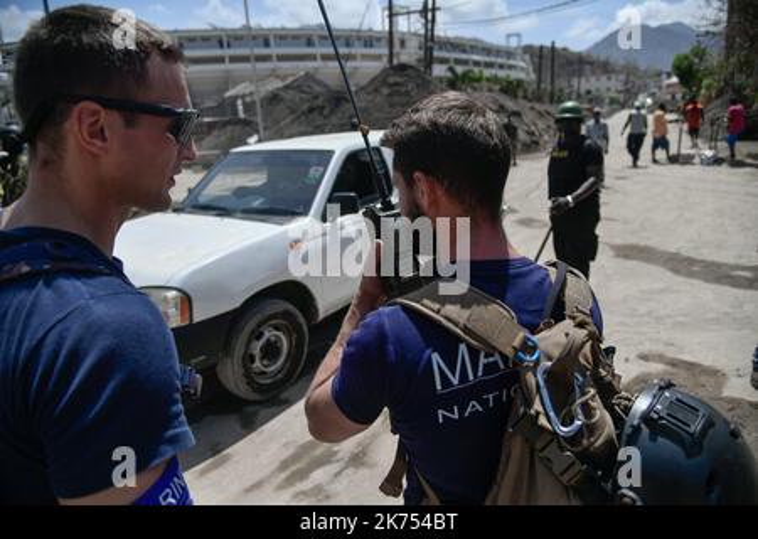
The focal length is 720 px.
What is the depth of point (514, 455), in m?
1.138
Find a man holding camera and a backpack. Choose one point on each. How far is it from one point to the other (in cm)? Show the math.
Man holding camera: pixel (420, 349), depth ~ 119.1 cm
Backpack: pixel (544, 393), depth ~ 113.0 cm
Gap across the image ~ 20.1 cm
Depth gap = 119.1 - 113.0 = 6.1 cm
Straight-line distance = sqrt(gap across the image**2 + depth gap**2) = sqrt(20.1**2 + 6.1**2) = 21.0 cm
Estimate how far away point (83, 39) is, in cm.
106.9
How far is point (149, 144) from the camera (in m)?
1.160
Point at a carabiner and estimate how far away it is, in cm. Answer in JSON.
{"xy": [549, 405], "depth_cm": 112.1}
